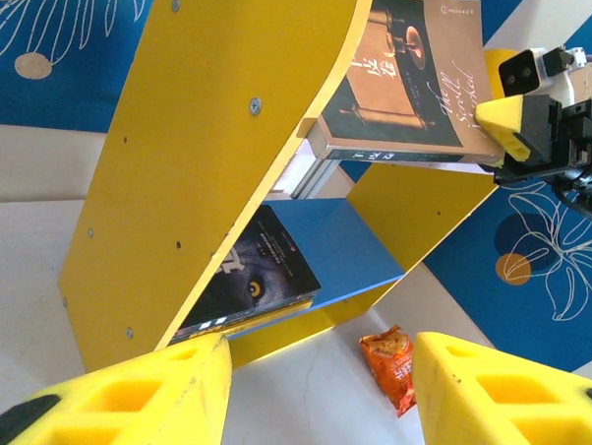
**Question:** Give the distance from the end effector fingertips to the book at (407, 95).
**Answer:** Around 24.6 centimetres, I'd say.

